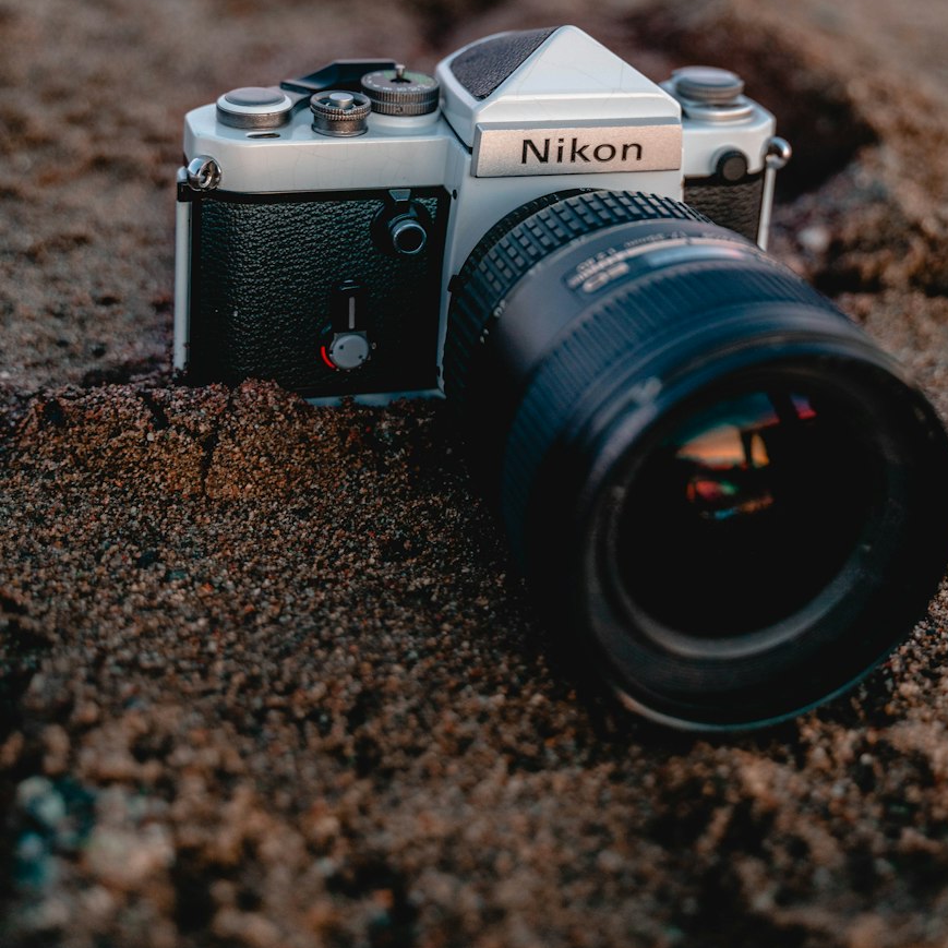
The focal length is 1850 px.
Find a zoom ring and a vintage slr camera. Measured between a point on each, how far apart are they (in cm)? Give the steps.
Zoom ring: at (528, 253), depth: about 40.4 cm
Vintage slr camera: at (584, 352), depth: about 37.1 cm
Offset in the image plane: about 2.3 cm
Depth offset = 40.4 - 37.1 = 3.3 cm
Distance = sqrt(offset in the image plane^2 + depth offset^2) = sqrt(2.3^2 + 3.3^2) = 4.0 cm
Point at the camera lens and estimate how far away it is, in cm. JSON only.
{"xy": [698, 458], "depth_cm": 38.2}
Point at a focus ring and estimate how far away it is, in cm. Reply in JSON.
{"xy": [628, 355], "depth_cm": 36.2}
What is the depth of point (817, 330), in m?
0.359
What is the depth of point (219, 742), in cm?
36.7
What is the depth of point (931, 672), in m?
0.404
